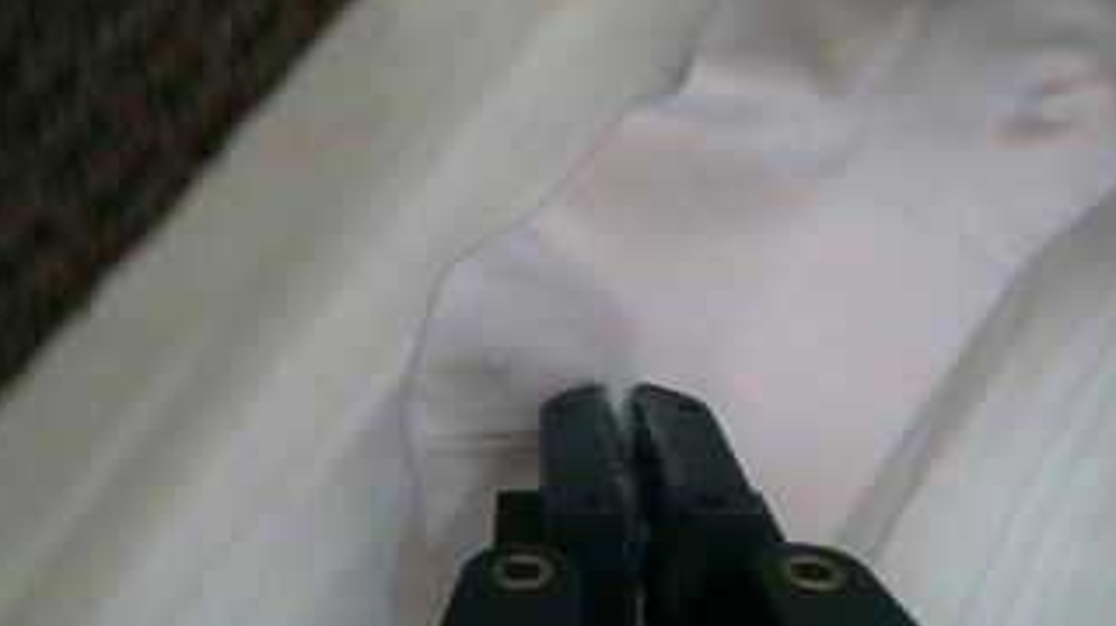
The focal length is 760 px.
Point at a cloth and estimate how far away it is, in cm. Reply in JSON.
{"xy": [771, 260], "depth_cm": 16.2}
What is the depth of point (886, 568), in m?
0.14
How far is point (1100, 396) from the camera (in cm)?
15.6
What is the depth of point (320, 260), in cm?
18.4
